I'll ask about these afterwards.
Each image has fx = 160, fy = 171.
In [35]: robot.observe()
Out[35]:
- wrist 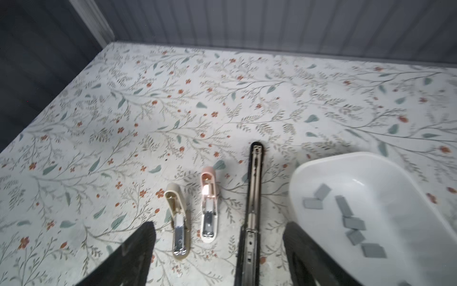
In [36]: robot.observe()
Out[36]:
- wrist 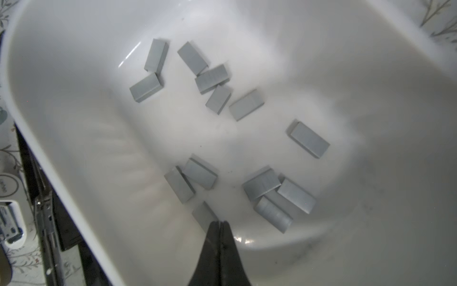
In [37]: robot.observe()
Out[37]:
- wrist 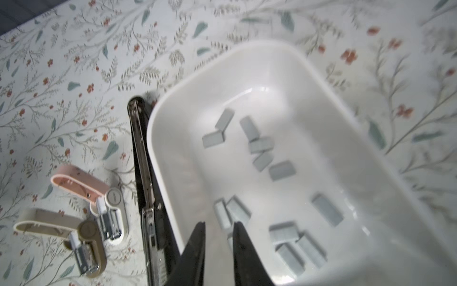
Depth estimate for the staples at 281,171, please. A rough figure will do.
176 mm

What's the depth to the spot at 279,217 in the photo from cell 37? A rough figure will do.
169 mm

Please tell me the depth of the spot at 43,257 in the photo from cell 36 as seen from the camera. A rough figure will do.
121 mm

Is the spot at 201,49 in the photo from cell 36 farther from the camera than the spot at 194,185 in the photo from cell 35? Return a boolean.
false

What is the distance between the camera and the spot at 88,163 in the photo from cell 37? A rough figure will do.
253 mm

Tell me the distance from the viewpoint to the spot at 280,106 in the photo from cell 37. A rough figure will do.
192 mm

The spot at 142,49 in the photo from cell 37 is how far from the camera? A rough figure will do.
274 mm

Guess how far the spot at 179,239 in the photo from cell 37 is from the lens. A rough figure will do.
128 mm

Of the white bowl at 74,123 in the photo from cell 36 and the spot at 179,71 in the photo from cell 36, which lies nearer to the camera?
the white bowl at 74,123 in the photo from cell 36

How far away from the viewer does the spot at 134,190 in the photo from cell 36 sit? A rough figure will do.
111 mm

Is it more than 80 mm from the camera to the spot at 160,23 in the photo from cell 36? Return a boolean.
true

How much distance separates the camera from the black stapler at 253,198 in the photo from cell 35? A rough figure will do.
258 mm

